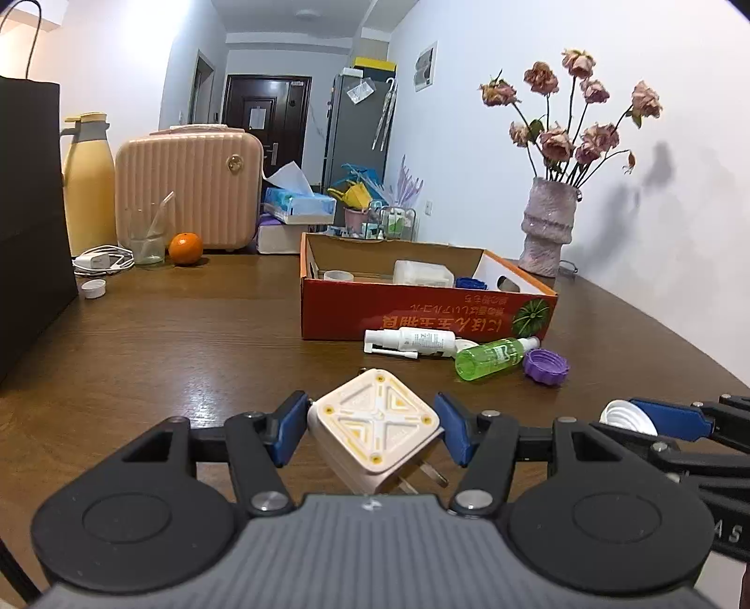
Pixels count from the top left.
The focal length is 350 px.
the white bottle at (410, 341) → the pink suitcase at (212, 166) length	49 cm.
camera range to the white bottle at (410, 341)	36 cm.
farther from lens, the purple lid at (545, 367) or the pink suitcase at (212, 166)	The pink suitcase.
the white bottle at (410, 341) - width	3 cm.
